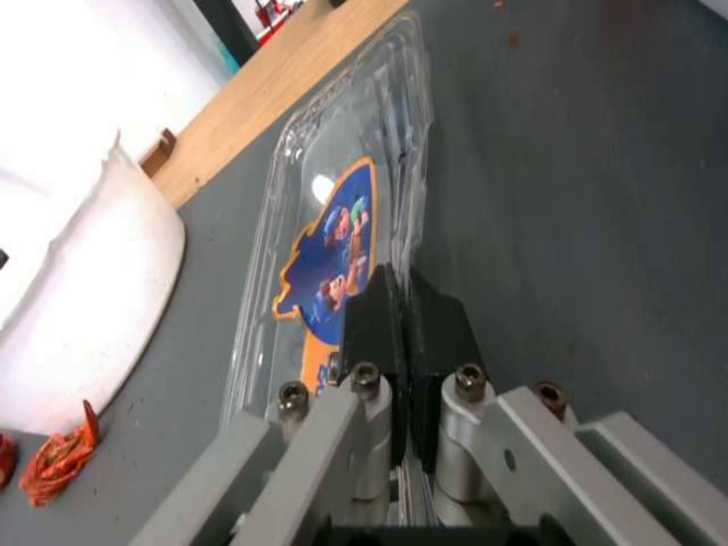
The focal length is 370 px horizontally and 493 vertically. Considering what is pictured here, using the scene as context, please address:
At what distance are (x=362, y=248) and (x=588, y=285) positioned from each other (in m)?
0.08

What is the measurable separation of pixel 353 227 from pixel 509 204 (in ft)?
0.22

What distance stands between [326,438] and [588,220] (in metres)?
0.11

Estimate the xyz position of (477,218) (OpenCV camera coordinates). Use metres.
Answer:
(0.051, -0.020, 0.162)

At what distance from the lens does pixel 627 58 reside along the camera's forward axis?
149 millimetres

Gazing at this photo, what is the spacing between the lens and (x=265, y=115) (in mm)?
389

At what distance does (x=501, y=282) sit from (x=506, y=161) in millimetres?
50

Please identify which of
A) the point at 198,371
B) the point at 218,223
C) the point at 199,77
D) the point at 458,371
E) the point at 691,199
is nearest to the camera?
the point at 458,371

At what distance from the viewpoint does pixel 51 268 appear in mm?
243

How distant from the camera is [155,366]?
0.28m

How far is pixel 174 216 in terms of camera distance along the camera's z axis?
356 millimetres

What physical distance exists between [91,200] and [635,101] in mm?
331

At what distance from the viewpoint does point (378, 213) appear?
16.0cm

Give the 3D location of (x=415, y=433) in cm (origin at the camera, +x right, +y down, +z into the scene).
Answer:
(1.5, 3.3, 10.3)

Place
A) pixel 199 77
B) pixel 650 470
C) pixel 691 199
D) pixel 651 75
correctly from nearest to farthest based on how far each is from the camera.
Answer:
pixel 650 470, pixel 691 199, pixel 651 75, pixel 199 77

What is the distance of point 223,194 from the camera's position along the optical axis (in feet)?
1.18

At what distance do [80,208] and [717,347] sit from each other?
1.116 feet

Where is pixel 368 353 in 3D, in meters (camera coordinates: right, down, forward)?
(0.002, 0.015, 0.098)

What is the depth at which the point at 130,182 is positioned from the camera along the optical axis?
30.6 centimetres

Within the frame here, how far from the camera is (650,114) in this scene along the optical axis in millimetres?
134

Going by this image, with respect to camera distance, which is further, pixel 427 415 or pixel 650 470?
pixel 427 415

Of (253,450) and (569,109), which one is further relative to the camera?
(569,109)

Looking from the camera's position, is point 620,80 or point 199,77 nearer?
point 620,80
